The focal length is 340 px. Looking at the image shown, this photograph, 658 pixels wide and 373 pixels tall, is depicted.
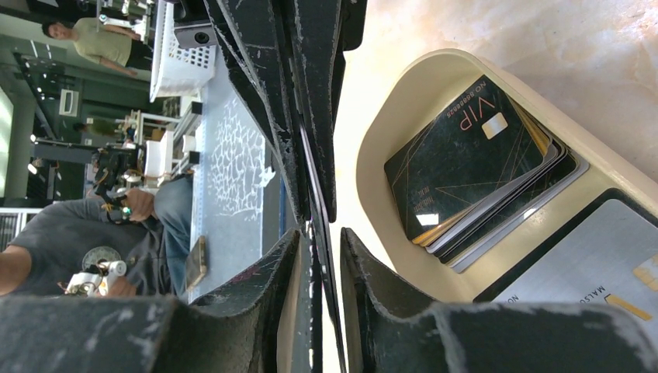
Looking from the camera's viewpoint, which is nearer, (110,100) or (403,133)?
(403,133)

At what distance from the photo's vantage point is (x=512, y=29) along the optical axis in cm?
17.5

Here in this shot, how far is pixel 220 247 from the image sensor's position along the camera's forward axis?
58.6cm

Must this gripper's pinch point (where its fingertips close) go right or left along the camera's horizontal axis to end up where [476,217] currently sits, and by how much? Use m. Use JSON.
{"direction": "right", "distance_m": 0.077}

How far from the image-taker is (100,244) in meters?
1.046

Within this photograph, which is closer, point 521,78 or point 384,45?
point 521,78

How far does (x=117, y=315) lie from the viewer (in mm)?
32

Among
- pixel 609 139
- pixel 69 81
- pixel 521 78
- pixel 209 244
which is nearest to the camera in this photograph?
pixel 609 139

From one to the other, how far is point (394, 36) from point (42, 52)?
5167 mm

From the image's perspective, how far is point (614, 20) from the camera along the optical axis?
13.8 centimetres

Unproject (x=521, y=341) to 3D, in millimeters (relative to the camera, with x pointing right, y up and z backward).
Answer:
(18, -14, -31)

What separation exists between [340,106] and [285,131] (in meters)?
0.218

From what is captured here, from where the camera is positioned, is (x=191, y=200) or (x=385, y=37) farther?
(x=191, y=200)

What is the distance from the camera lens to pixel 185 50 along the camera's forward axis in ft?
2.145

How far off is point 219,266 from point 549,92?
1.806 ft

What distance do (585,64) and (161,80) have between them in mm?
691

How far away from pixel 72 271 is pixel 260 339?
1176mm

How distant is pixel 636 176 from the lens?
0.107 meters

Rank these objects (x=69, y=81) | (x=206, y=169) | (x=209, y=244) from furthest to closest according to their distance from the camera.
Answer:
(x=69, y=81), (x=206, y=169), (x=209, y=244)

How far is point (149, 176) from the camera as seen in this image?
0.992m

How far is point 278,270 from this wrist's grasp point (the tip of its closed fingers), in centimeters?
5.5

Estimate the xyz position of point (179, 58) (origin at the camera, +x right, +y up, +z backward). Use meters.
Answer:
(-0.294, 0.255, -0.654)

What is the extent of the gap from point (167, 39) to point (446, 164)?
0.643 meters

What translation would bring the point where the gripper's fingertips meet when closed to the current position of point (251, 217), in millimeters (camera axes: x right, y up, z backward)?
(-105, -20, -319)

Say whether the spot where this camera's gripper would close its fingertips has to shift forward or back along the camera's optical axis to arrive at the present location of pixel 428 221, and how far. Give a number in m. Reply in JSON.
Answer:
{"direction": "forward", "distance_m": 0.036}

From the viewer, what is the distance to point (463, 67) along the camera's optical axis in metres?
0.166

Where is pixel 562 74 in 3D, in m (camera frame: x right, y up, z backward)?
(0.108, 0.052, -0.153)
